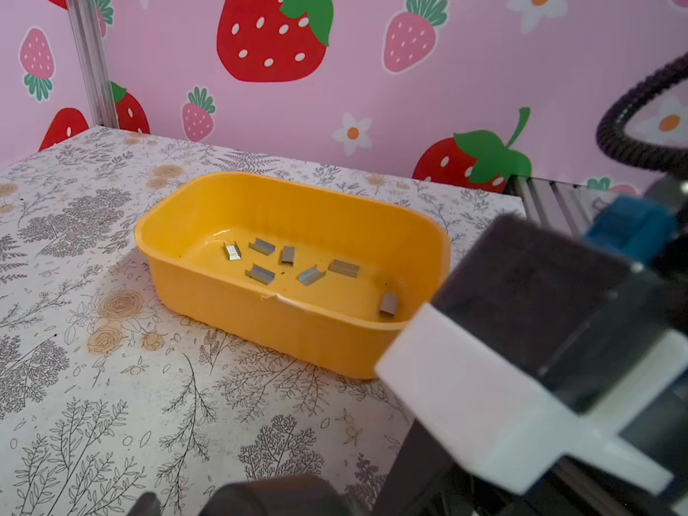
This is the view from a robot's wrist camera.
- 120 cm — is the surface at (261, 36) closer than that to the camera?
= Yes.
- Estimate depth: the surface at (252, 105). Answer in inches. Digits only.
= 25.6
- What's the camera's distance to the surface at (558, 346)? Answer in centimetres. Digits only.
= 7.9
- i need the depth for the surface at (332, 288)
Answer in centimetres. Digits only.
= 36.8
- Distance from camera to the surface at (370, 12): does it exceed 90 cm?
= No.
